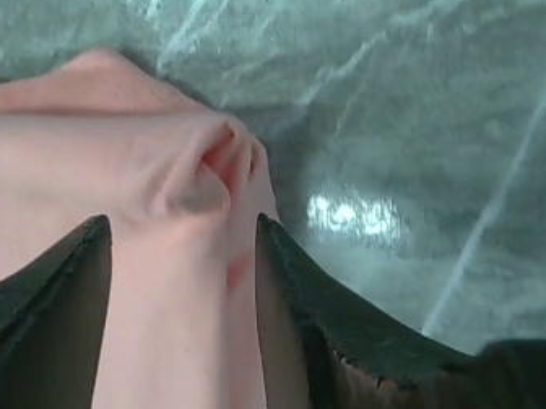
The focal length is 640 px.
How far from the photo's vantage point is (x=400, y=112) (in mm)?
177

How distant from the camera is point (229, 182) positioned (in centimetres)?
17.2

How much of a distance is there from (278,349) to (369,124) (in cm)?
9.4

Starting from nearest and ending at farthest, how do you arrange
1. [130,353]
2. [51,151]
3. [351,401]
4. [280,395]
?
1. [351,401]
2. [280,395]
3. [51,151]
4. [130,353]

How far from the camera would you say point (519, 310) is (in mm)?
182

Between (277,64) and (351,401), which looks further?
(277,64)

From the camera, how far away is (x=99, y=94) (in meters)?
0.198

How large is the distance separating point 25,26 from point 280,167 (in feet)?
0.349

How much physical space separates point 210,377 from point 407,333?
11.8 centimetres

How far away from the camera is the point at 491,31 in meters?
0.162

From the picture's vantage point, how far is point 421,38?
0.169 meters

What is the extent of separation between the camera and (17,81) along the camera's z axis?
8.42 inches

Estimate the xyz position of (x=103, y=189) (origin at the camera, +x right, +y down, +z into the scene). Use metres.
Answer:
(-0.046, -0.004, 0.169)

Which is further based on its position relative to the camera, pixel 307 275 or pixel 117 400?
pixel 117 400

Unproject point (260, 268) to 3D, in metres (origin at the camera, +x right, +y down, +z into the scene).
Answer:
(-0.003, 0.013, 0.137)

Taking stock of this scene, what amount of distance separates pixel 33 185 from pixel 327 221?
0.087m

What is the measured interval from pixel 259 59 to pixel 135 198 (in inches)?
2.21

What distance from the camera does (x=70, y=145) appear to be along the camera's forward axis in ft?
0.562

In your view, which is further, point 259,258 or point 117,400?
point 117,400

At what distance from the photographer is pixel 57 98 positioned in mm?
205

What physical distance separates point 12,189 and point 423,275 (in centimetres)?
12.2

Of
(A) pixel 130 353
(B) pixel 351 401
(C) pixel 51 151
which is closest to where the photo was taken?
(B) pixel 351 401

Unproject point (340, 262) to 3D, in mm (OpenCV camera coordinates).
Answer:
(20, 17, 198)
